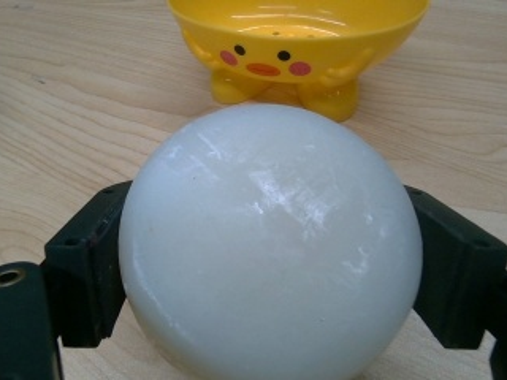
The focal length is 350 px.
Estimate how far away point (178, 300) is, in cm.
6.6
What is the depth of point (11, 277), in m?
0.06
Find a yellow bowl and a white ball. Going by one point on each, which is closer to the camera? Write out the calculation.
Yellow bowl: pixel (303, 43), depth ≈ 14.7 cm
White ball: pixel (270, 236), depth ≈ 6.8 cm
Depths: 6.8 < 14.7
Closer: white ball
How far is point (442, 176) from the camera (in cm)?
16.2
